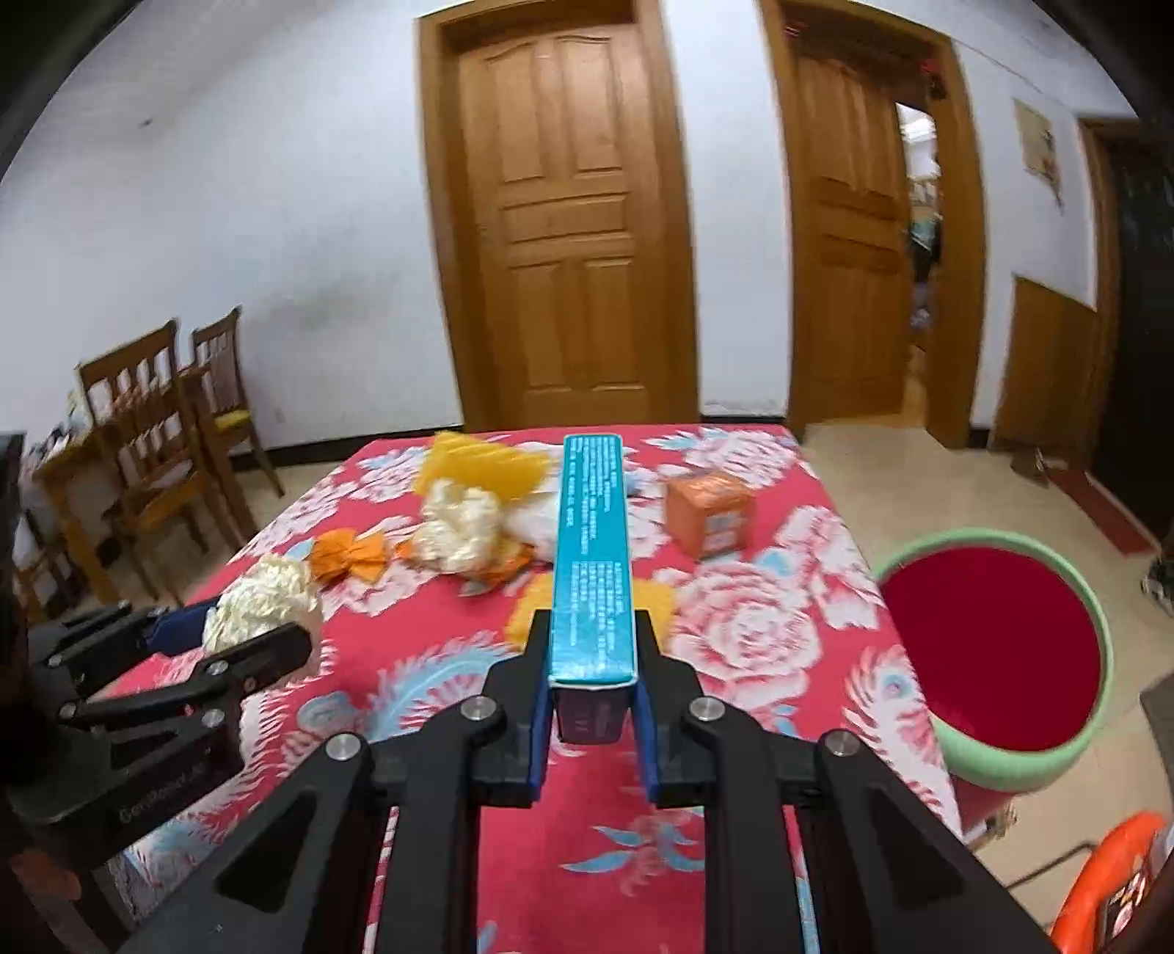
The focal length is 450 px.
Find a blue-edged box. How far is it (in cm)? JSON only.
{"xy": [593, 630], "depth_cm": 9.7}
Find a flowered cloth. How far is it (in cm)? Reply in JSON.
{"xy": [784, 627], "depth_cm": 23.2}
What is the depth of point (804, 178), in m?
1.139
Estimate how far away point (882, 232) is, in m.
1.442
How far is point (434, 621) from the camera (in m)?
0.264
